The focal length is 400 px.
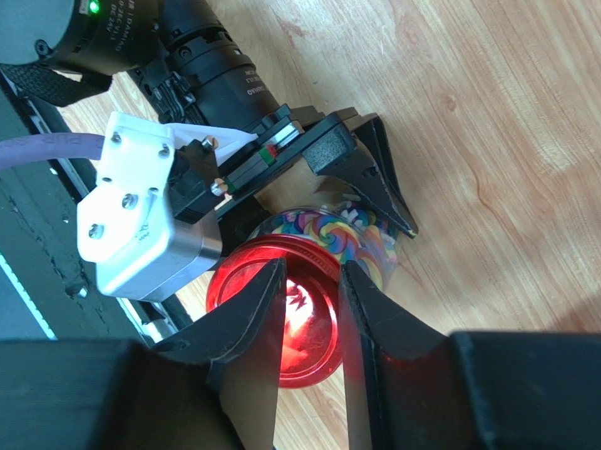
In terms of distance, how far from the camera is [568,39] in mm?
210

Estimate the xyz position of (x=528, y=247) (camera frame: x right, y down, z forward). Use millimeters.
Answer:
(140, 14, 242)

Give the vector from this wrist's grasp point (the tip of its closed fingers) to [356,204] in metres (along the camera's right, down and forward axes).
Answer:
(0.029, -0.029, 0.079)

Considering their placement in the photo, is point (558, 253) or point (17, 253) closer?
point (558, 253)

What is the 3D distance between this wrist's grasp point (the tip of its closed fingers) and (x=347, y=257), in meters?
0.033

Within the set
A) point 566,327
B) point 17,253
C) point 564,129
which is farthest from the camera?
point 17,253

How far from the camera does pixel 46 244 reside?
1.248 feet

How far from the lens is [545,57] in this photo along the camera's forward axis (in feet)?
0.709

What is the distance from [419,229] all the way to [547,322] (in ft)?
0.323

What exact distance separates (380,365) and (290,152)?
12.1 cm

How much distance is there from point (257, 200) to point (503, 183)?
15.6 cm

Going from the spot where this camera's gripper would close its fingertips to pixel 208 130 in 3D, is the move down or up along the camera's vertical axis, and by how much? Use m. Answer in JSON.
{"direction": "up", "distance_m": 0.054}

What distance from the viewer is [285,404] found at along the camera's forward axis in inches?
13.22

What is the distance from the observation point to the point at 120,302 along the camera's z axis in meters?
0.370

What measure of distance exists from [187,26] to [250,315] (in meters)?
0.157

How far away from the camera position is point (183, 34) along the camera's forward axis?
0.191 meters

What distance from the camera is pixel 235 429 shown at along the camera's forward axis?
6.6 cm

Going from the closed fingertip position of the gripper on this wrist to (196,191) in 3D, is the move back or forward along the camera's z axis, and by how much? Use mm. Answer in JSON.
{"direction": "back", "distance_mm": 21}

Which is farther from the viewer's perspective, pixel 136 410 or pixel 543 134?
pixel 543 134

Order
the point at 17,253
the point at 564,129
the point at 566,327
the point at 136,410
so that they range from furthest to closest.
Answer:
the point at 17,253 → the point at 566,327 → the point at 564,129 → the point at 136,410

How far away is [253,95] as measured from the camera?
19.9cm

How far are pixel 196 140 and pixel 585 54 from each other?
0.689 feet

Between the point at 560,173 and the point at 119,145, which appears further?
the point at 560,173

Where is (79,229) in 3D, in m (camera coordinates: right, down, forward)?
(-0.078, 0.002, 0.145)

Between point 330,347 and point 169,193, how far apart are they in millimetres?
80

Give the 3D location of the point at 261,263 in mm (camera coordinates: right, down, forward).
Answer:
(-15, 15, 158)

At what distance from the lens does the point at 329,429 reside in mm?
326
